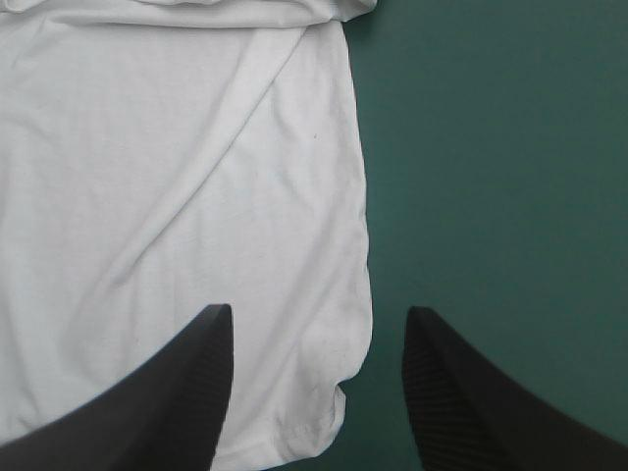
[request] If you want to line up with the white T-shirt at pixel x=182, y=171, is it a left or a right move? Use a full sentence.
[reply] The side of the gripper that the white T-shirt at pixel x=182, y=171 is on is the left.
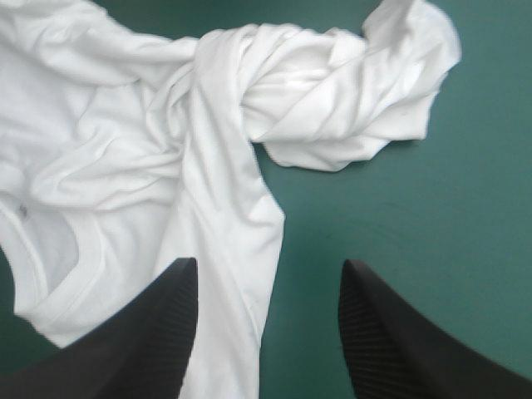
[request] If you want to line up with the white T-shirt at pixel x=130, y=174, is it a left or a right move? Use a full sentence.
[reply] The side of the gripper that the white T-shirt at pixel x=130, y=174 is on is the left.
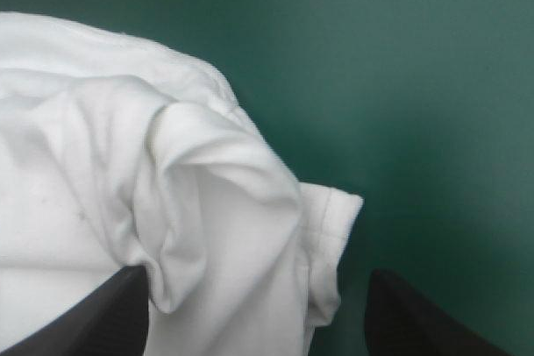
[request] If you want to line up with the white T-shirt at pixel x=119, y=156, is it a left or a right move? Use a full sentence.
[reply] The side of the gripper that the white T-shirt at pixel x=119, y=156 is on is the left.
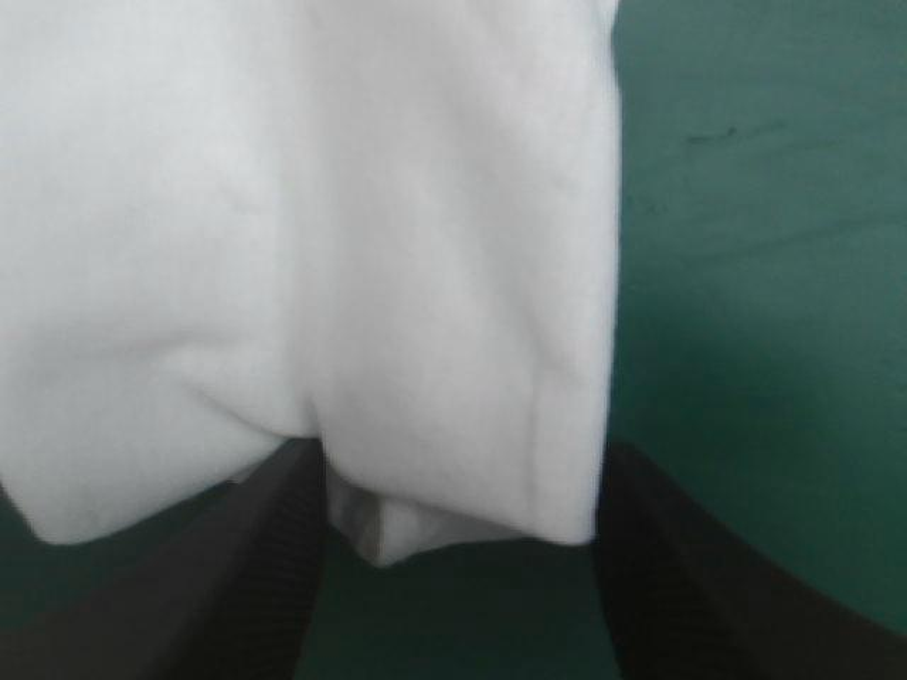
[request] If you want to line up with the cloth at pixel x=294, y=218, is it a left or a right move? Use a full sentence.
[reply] The side of the gripper that the cloth at pixel x=294, y=218 is on is the left.
